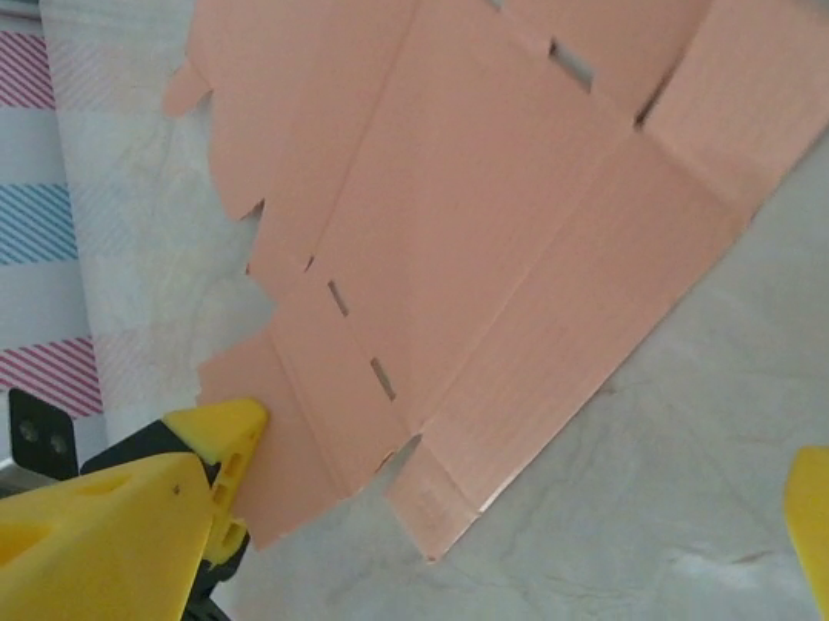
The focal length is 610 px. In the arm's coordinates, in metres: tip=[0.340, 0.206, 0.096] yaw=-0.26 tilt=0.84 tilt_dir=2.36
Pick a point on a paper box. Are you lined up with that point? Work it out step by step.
Paper box: pixel (477, 176)
Going straight down, the gripper lands at: (723, 372)
Error right in the picture ≈ -0.085 m
Error up in the picture ≈ 0.053 m
Picture right, in the arm's axes = (cos(yaw), sin(yaw)) = (cos(-0.26), sin(-0.26)) = (0.966, -0.257)
Picture up, in the arm's axes = (-sin(yaw), cos(yaw)) = (0.257, 0.966)
Move = error right * picture right + error up * picture up = -0.085 * (0.966, -0.257) + 0.053 * (0.257, 0.966) = (-0.068, 0.073) m
Goal = tip + move = (0.340, 0.206) + (-0.068, 0.073) = (0.272, 0.279) m
Distance to move = sqrt((-0.068)^2 + 0.073^2) = 0.100 m
Lined up (within 0.02 m)? 0.100 >= 0.02, so no
